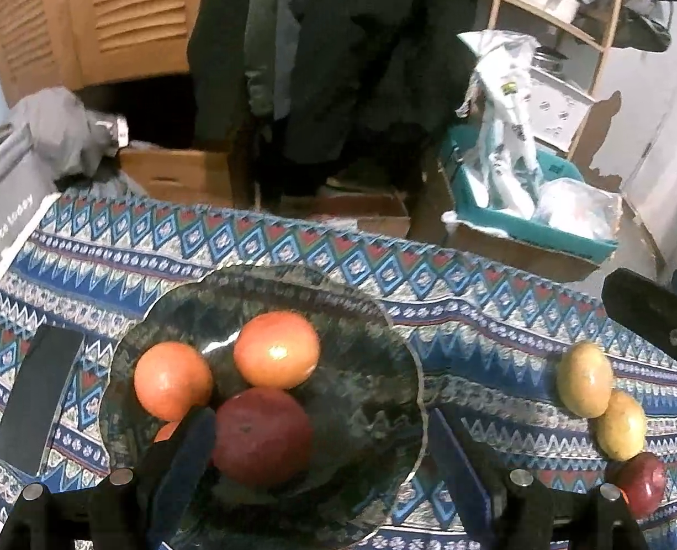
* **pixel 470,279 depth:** 32.8 centimeters
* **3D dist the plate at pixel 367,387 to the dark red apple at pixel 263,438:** 10.9 centimeters
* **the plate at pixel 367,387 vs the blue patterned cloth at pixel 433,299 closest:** the plate
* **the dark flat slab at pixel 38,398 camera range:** 21.3 centimeters
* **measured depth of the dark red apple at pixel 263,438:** 19.1 centimeters
